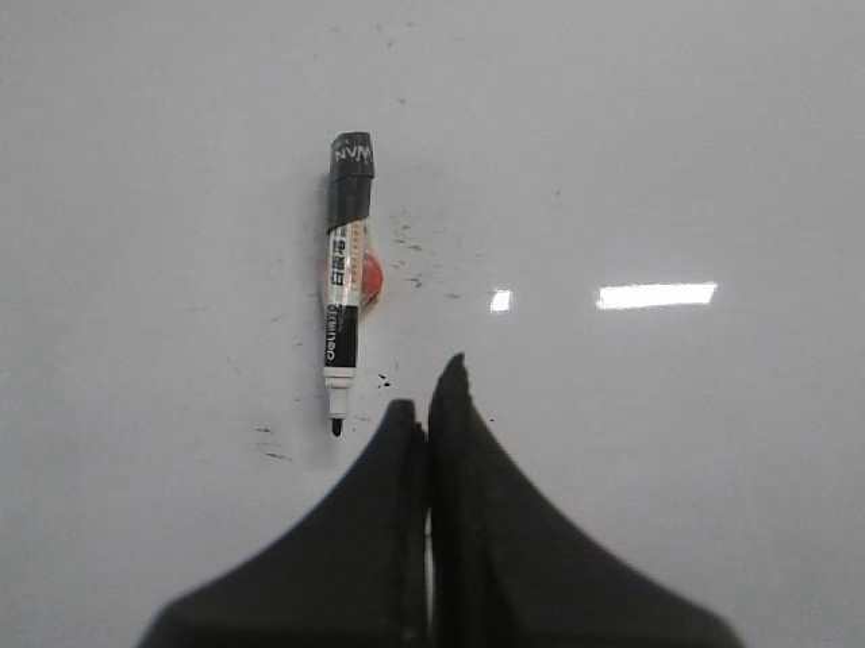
the marker longest dimension (inches) = 5.5
true width of the marker (inches) = 0.7
the marker distance from viewpoint (inches) = 11.9
